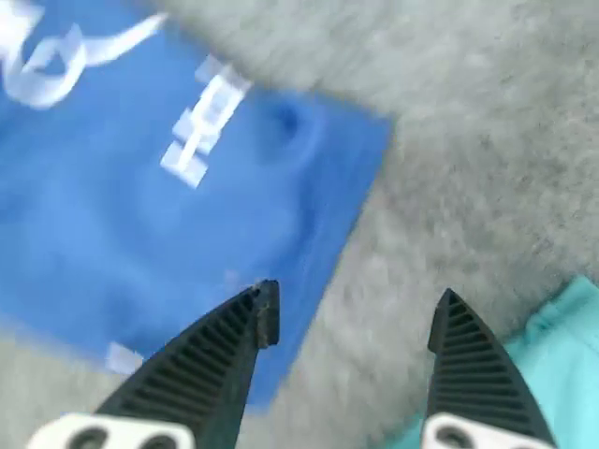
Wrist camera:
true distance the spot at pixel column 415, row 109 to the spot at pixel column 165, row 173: 11.5 cm
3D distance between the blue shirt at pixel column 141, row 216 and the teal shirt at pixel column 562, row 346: 20.2 cm
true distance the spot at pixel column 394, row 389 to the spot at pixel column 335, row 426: 3.8 cm
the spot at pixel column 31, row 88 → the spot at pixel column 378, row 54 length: 14.6 cm
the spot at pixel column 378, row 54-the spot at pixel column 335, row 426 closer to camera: the spot at pixel column 378, row 54
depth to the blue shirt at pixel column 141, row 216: 19.1 cm
